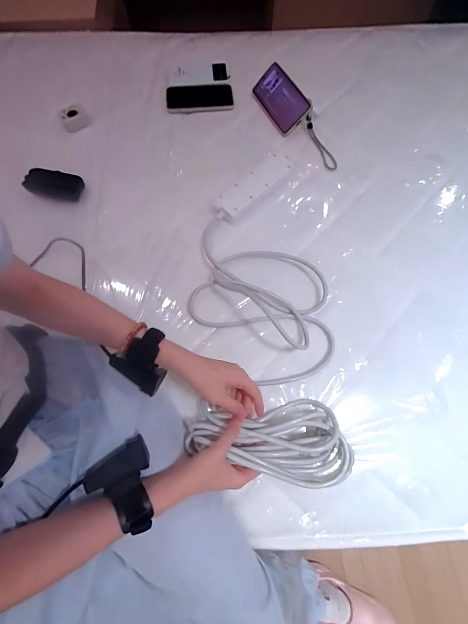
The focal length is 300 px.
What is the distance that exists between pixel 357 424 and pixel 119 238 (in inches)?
21.57

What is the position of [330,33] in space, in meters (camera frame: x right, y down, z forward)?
(0.274, -0.794, 0.849)

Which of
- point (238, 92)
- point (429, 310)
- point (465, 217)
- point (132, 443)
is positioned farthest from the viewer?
point (238, 92)

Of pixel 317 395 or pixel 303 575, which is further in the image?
pixel 303 575

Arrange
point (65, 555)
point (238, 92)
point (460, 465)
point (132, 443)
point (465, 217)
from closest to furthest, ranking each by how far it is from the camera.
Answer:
point (65, 555) → point (132, 443) → point (460, 465) → point (465, 217) → point (238, 92)

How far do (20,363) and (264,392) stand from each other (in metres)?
0.32

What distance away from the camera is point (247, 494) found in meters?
0.44

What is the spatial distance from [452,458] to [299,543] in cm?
25.8

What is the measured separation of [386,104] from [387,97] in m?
0.03

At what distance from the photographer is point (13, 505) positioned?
0.32 m

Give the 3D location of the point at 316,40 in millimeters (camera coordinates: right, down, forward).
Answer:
(226, -745, 817)

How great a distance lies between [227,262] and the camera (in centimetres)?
54.0

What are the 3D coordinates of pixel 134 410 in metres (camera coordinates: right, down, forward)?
(-0.137, 0.137, 0.412)

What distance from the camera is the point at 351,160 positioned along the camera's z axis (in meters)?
0.64

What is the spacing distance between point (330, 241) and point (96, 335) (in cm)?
44.6

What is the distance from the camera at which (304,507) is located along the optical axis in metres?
0.43

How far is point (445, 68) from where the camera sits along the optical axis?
0.75 meters

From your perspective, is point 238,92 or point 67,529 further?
point 238,92

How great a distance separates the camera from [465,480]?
438 mm

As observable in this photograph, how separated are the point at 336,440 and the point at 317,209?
0.43 meters

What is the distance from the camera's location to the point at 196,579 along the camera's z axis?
0.38 meters

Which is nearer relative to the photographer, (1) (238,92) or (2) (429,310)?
(2) (429,310)

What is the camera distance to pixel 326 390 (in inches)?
18.50
